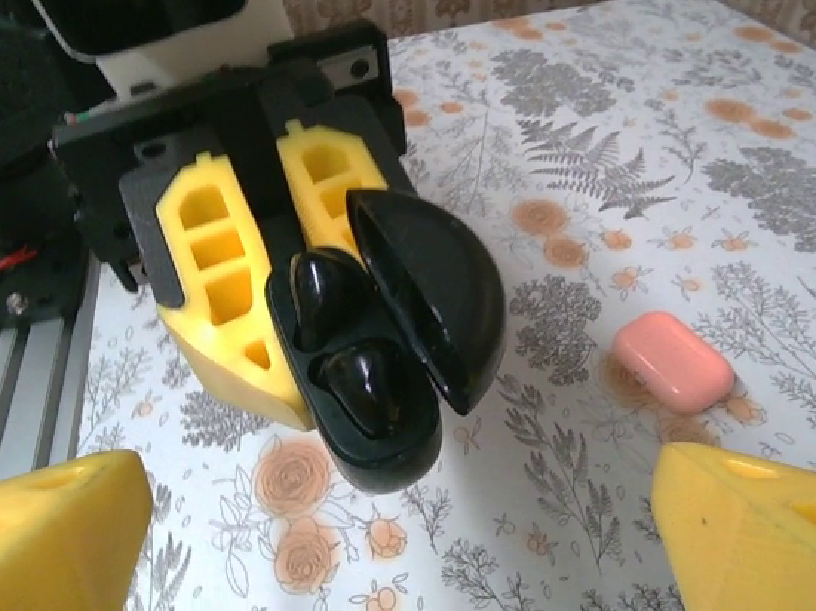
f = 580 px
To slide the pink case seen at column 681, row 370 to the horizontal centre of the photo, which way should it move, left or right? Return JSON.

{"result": "left"}

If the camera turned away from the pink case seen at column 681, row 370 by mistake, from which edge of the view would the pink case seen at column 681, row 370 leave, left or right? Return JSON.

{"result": "right"}

